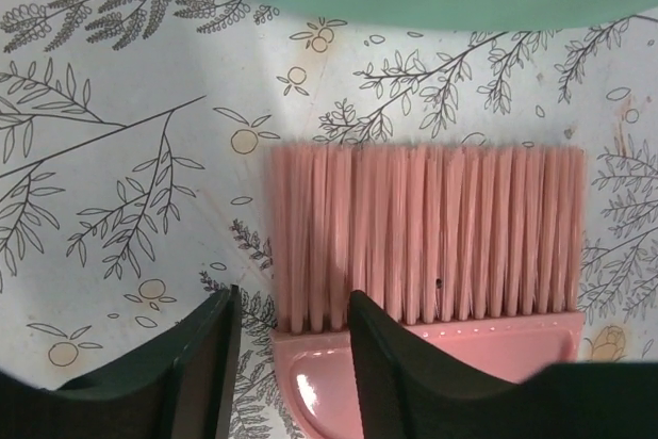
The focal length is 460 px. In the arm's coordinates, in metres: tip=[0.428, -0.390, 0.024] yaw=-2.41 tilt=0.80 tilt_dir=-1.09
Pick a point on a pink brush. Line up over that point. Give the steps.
Pink brush: pixel (438, 227)
Spot straight below the gripper: (289, 293)
Offset right in the image ≈ 0.053 m
Offset up in the image ≈ 0.021 m
Image right, in the arm's axes = (cos(yaw), sin(yaw)) = (cos(-2.41), sin(-2.41)) = (-0.744, -0.668)
Image up, in the arm's axes = (-sin(yaw), cos(yaw)) = (0.668, -0.744)
Move = offset right × image right + offset up × image up = 0.053 × (-0.744, -0.668) + 0.021 × (0.668, -0.744) = (-0.025, -0.051) m
Target = tip + move = (0.428, -0.390) + (-0.025, -0.051) = (0.403, -0.441) m
Length of the move = √((-0.025)² + (-0.051)²) = 0.057 m
Lined up before moving (within 0.02 m)? 0.057 ≥ 0.02, so no
